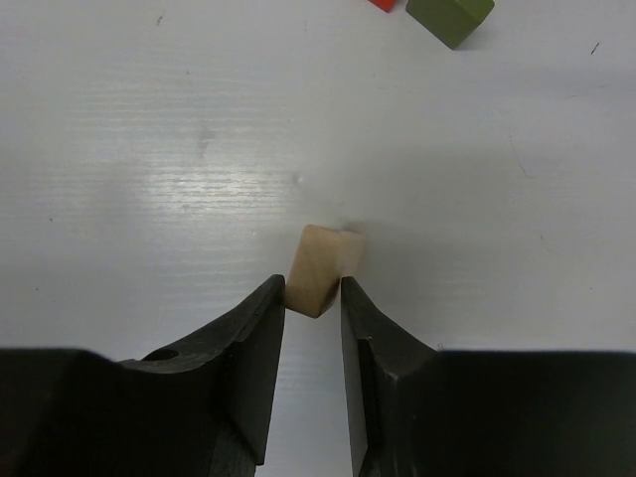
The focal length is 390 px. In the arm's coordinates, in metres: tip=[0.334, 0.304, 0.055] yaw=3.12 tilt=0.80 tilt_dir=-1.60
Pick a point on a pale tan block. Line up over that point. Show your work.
Pale tan block: pixel (328, 257)
Spot straight below the gripper: (311, 285)
Gap right in the image ≈ 0.007 m
Gap up in the image ≈ 0.012 m
Image right, in the arm's axes = (cos(yaw), sin(yaw)) = (cos(3.12), sin(3.12)) = (-1.000, 0.022)
Image up, in the arm's axes = (-sin(yaw), cos(yaw)) = (-0.022, -1.000)
Move = gap right · image right + gap up · image up = 0.007 · (-1.000, 0.022) + 0.012 · (-0.022, -1.000) = (-0.007, -0.012) m
Target = tip + move = (0.334, 0.304) + (-0.007, -0.012) = (0.327, 0.292) m
Length of the move = √((-0.007)² + (-0.012)²) = 0.014 m
Already lined up (within 0.02 m)? 0.014 < 0.02, so yes
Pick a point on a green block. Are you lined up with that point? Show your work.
Green block: pixel (451, 20)
Spot straight below the gripper: (311, 285)
Gap right in the image ≈ 0.059 m
Gap up in the image ≈ 0.107 m
Image right, in the arm's axes = (cos(yaw), sin(yaw)) = (cos(3.12), sin(3.12)) = (-1.000, 0.022)
Image up, in the arm's axes = (-sin(yaw), cos(yaw)) = (-0.022, -1.000)
Move = gap right · image right + gap up · image up = 0.059 · (-1.000, 0.022) + 0.107 · (-0.022, -1.000) = (-0.061, -0.106) m
Target = tip + move = (0.334, 0.304) + (-0.061, -0.106) = (0.273, 0.198) m
Length of the move = √((-0.061)² + (-0.106)²) = 0.122 m
Lined up (within 0.02 m)? 0.122 ≥ 0.02, so no
